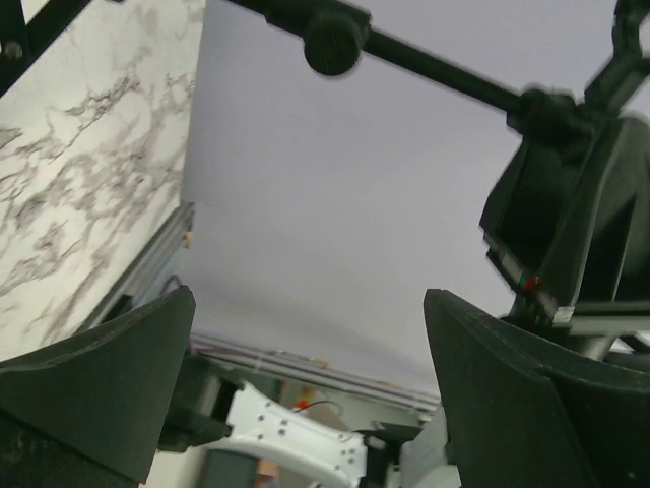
* **sensor-to-spot at (x=211, y=407) distance:** 384mm
* **distance between the spot at (x=373, y=404) and the spot at (x=211, y=407):** 528mm
* **the spot at (x=373, y=404) depth estimate:** 837mm
* **the spot at (x=397, y=190) range from camera:** 593mm
